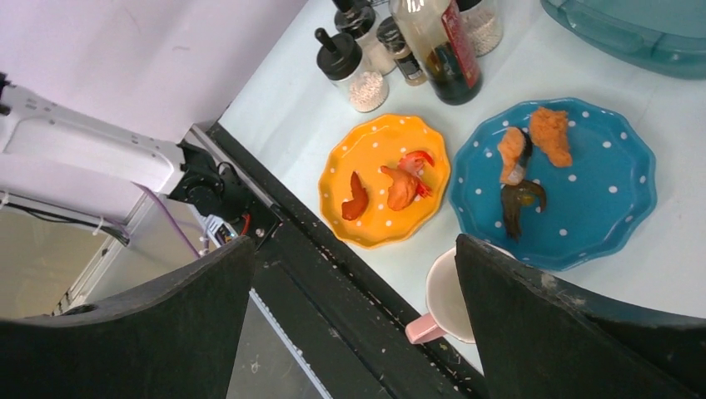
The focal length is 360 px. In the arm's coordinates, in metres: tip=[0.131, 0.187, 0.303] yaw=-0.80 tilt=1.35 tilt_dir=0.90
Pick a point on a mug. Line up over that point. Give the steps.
Mug: at (447, 320)
Going straight down, the gripper lands at: (494, 315)
Error right in the image: about -0.020 m
Error up in the image: about -0.012 m
Image right, in the arm's axes = (cos(yaw), sin(yaw)) = (cos(-0.80), sin(-0.80)) = (0.697, -0.717)
Image up, in the arm's axes = (-sin(yaw), cos(yaw)) = (0.717, 0.697)
Move = error right * image right + error up * image up = -0.020 * (0.697, -0.717) + (-0.012) * (0.717, 0.697) = (-0.023, 0.006) m
Goal = tip + move = (0.131, 0.187) + (-0.023, 0.006) = (0.108, 0.193) m
Length of the move = sqrt((-0.023)^2 + 0.006^2) = 0.024 m
Lined up to begin with (within 0.02 m)? 0.024 >= 0.02, so no
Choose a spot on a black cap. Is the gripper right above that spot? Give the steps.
Black cap: at (339, 56)
Going straight down, the gripper lands at: (494, 315)
Error right in the image: about -0.129 m
Error up in the image: about 0.334 m
Image right, in the arm's axes = (cos(yaw), sin(yaw)) = (cos(-0.80), sin(-0.80)) = (0.697, -0.717)
Image up, in the arm's axes = (-sin(yaw), cos(yaw)) = (0.717, 0.697)
Move = error right * image right + error up * image up = -0.129 * (0.697, -0.717) + 0.334 * (0.717, 0.697) = (0.150, 0.325) m
Goal = tip + move = (0.131, 0.187) + (0.150, 0.325) = (0.281, 0.512) m
Length of the move = sqrt(0.150^2 + 0.325^2) = 0.358 m
Lined up (within 0.02 m)? 0.358 >= 0.02, so no
